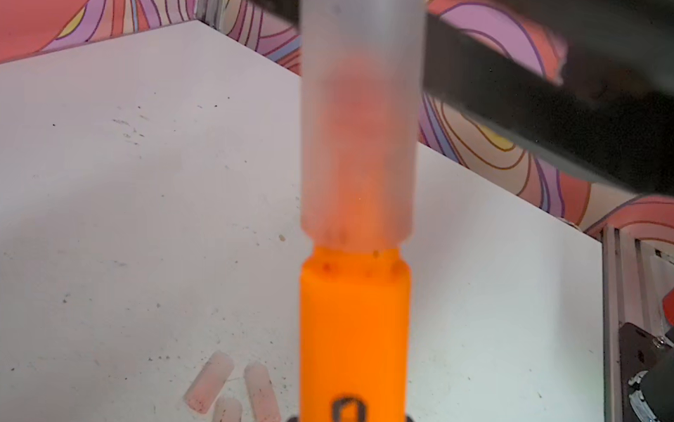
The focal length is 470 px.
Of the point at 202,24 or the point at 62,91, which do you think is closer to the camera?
the point at 62,91

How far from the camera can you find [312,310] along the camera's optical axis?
64mm

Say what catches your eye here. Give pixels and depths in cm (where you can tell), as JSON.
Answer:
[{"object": "frosted pale-pink cap", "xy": [359, 72]}, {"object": "orange pen", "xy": [355, 386], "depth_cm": 6.4}]

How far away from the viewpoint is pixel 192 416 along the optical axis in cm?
31.5

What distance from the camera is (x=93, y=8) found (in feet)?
2.105

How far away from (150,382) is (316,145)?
31.0cm

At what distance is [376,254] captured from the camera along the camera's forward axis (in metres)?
0.063

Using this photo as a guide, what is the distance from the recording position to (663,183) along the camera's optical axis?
0.087m

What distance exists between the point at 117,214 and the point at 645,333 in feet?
1.772

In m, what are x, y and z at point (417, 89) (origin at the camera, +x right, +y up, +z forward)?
(0.011, 0.015, 0.062)

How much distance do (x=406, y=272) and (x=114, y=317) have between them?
0.336 m

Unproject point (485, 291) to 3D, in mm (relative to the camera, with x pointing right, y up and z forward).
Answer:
(154, -76, 492)

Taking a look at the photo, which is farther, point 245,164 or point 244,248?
point 245,164

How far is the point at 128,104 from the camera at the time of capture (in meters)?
0.544

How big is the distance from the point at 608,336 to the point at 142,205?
19.12 inches

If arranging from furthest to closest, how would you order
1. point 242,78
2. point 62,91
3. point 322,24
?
point 242,78, point 62,91, point 322,24

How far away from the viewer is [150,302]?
36.6 cm

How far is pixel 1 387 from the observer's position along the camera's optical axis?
0.963ft
